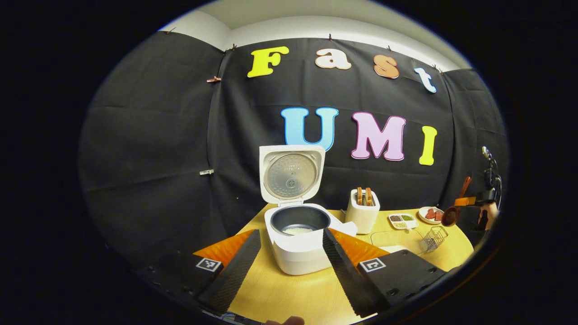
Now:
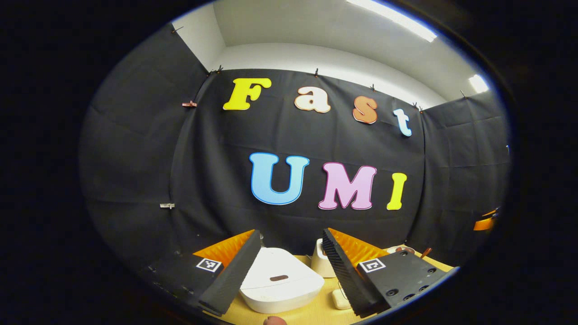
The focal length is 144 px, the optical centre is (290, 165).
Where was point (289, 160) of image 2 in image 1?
[318, 111]
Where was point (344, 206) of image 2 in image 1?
[376, 155]
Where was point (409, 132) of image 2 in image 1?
[433, 89]
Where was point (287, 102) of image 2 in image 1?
[308, 63]
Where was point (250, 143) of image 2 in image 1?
[280, 101]
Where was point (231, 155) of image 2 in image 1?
[264, 115]
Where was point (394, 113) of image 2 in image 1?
[416, 70]
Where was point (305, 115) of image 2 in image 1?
[328, 72]
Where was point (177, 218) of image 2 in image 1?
[216, 183]
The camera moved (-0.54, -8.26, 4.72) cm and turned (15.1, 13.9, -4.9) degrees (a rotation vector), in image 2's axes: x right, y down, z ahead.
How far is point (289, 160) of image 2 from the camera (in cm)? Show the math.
In image 1: (318, 111)
Lens distortion: too large to triangulate
Estimated depth ≈ 80.4 cm
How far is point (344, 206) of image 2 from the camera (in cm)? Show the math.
In image 1: (376, 155)
Lens distortion: too large to triangulate
Estimated depth ≈ 76.0 cm
